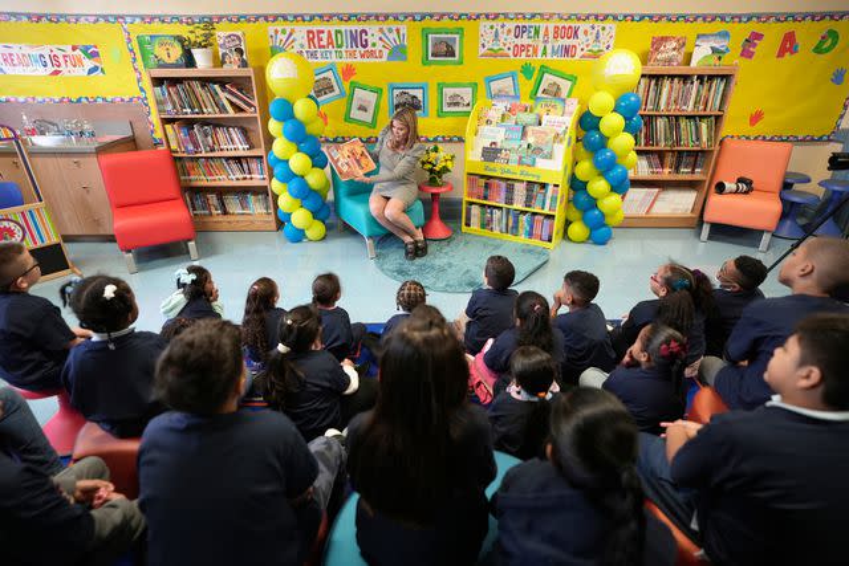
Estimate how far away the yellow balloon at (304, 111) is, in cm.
396.5
